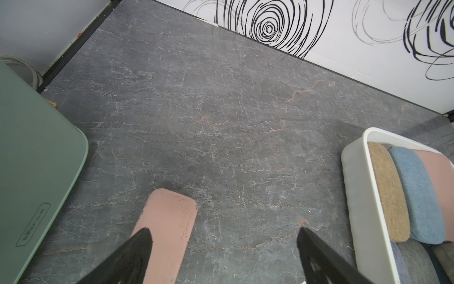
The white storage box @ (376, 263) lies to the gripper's right.
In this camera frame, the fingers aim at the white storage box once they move down.
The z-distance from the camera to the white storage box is twenty-three centimetres.
